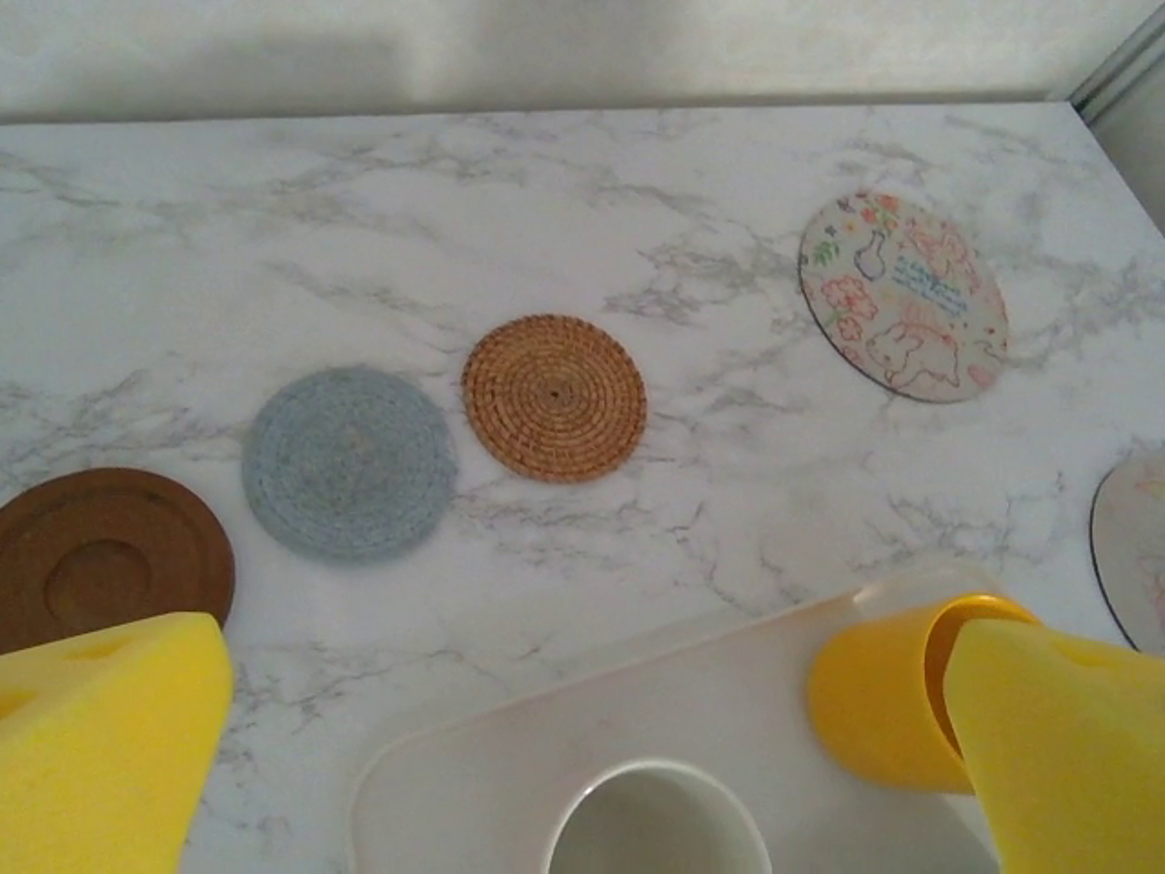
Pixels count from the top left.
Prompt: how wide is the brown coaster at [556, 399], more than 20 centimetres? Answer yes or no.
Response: No

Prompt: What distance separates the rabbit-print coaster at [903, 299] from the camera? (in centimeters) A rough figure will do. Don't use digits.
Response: Fifty-two centimetres

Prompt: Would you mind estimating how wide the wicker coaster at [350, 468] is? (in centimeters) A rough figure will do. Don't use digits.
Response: Ten centimetres

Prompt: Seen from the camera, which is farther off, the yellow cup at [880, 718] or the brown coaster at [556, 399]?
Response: The brown coaster

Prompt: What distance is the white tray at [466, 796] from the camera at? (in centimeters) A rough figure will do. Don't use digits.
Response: Thirty-two centimetres

